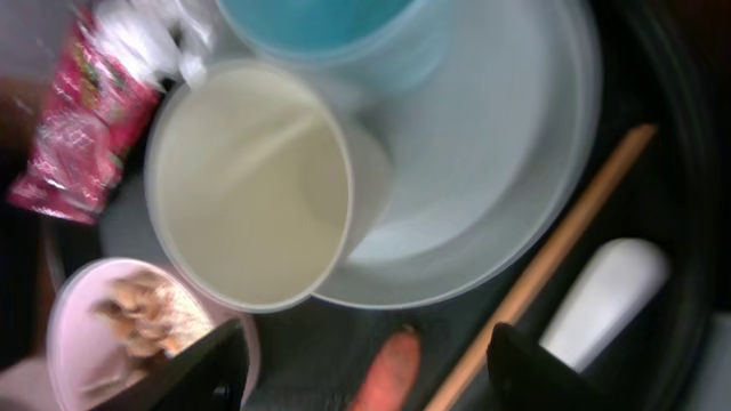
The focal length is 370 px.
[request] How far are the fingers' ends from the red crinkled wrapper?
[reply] 0.221 m.
